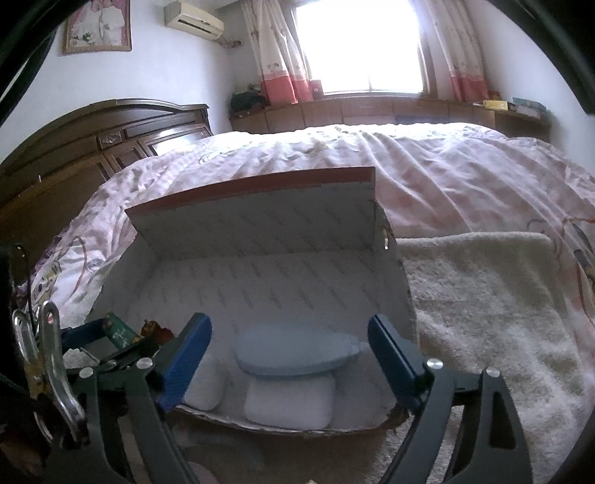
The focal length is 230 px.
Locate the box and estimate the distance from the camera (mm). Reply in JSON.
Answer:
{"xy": [260, 231], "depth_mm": 219}

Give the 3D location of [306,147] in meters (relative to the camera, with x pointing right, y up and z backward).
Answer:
(0.039, 0.228, -0.448)

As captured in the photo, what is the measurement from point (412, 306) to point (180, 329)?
0.634 ft

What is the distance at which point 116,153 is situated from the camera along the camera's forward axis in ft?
2.78

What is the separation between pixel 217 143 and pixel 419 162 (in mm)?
930

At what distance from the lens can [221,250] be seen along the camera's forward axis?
24.9 centimetres

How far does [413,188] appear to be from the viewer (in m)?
0.28

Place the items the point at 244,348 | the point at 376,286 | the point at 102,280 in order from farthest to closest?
the point at 102,280
the point at 376,286
the point at 244,348

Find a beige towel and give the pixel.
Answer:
(483, 317)

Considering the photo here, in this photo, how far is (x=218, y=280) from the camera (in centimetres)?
22.9

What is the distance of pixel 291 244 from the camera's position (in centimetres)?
22.6

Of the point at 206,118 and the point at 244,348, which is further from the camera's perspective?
the point at 206,118

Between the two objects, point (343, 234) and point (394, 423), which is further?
point (343, 234)

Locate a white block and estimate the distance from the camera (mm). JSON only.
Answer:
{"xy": [290, 406], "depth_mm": 111}

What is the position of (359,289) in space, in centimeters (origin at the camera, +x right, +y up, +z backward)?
(6.0, -2.9, -18.3)

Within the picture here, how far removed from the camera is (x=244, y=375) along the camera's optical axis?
14.9 cm

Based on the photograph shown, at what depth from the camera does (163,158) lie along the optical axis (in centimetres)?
70.3

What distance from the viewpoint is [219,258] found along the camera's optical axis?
25.6 cm

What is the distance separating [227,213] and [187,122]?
1.75 metres

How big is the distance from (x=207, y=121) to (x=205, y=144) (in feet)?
3.42
